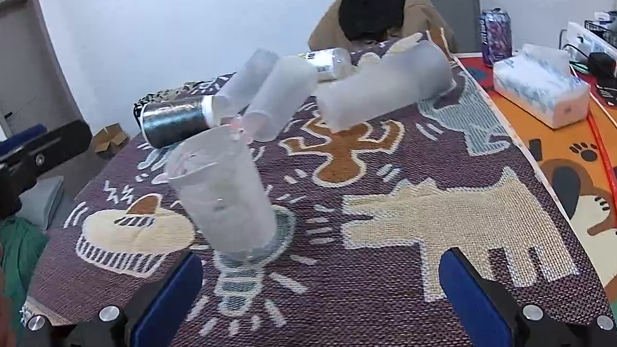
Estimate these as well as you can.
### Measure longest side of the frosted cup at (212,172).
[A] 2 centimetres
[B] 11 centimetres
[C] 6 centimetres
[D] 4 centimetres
B

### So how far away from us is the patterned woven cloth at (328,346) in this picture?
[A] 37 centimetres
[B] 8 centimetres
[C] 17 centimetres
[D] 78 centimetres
C

